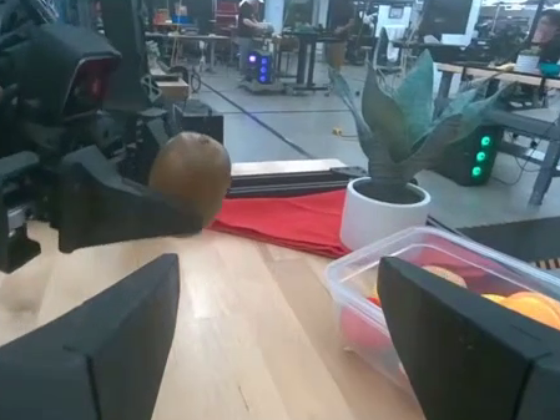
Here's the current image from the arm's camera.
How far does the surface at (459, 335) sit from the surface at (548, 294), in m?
0.359

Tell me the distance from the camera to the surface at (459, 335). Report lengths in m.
0.077

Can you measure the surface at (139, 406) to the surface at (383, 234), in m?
0.432

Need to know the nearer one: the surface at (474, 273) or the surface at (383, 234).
surface at (474, 273)

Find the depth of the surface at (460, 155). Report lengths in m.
3.298

